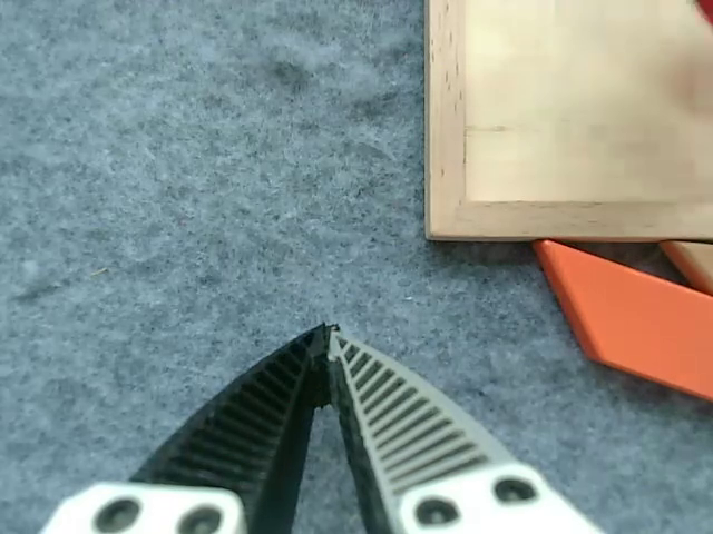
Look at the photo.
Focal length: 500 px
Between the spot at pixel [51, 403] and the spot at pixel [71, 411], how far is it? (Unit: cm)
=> 0.6cm
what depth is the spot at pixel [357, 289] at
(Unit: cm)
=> 13.6cm
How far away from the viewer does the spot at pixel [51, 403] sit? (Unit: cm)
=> 13.3cm
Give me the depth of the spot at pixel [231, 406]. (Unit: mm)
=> 99mm
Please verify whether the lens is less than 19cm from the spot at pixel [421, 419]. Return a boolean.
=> true
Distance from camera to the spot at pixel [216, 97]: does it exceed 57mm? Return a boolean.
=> true
